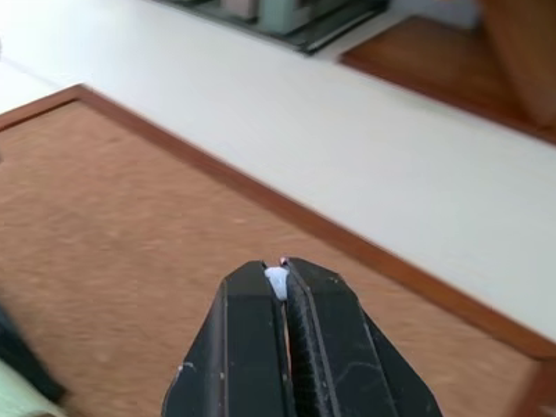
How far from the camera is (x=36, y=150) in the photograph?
36.4cm

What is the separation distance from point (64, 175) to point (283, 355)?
0.312m

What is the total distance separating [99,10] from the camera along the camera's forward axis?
595mm

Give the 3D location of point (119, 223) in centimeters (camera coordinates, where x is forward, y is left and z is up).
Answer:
(31.5, 9.4, -0.9)

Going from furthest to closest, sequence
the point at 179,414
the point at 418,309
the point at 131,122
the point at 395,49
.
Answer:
the point at 395,49
the point at 131,122
the point at 418,309
the point at 179,414

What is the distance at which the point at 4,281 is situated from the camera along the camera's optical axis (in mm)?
270

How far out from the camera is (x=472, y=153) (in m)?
0.442

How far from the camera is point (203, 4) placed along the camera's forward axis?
0.623 metres

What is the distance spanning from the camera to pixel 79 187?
0.337 meters

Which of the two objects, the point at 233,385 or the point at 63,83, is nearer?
the point at 233,385

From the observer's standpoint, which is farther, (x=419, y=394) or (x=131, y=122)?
(x=131, y=122)

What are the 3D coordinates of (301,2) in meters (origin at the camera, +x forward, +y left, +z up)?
(0.566, -0.023, 0.209)

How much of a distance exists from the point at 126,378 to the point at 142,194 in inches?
5.28

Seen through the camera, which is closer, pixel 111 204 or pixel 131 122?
pixel 111 204

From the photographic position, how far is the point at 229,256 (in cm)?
30.5

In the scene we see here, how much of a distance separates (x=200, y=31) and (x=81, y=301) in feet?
1.270

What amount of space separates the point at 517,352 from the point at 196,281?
16.5 cm

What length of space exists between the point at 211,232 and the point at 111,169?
9.0cm

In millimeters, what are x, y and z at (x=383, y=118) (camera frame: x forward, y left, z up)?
(470, -87, 75)

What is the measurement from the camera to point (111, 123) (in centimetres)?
39.9

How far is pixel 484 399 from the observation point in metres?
0.254

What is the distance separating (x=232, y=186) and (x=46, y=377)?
0.189 m

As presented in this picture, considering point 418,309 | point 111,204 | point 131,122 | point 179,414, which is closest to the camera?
point 179,414
